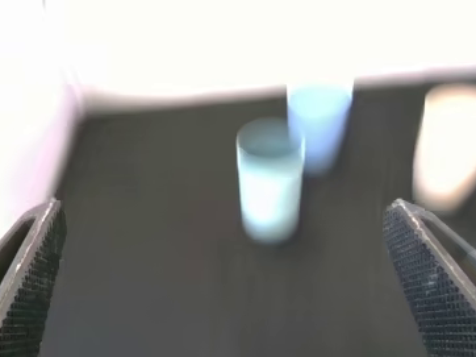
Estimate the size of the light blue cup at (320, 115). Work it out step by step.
True size ≈ 11.2 cm
Edges: (320, 84), (320, 173)
Size in the image = 173 − 84 = 89 px
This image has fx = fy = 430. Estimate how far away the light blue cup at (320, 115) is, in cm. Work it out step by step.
Depth = focal length × true size ÷ size in the image = 430 × 11.2 ÷ 89 = 54.1 cm
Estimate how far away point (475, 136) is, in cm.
42.8
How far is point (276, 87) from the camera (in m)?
0.728
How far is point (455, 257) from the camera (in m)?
0.099
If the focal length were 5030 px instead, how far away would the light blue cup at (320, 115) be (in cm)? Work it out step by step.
Depth = focal length × true size ÷ size in the image = 5030 × 11.2 ÷ 89 = 633.0 cm
